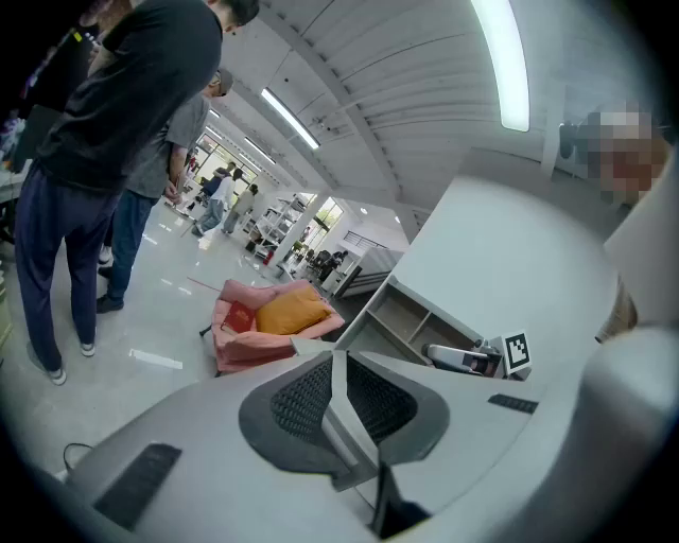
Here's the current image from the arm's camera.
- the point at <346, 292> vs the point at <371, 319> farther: the point at <346, 292>
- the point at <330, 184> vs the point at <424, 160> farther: the point at <330, 184>
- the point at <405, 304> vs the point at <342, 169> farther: the point at <342, 169>
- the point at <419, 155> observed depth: 5.3 ft
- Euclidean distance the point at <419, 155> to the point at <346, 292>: 13.3 ft
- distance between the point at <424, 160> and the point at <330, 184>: 8.8 ft
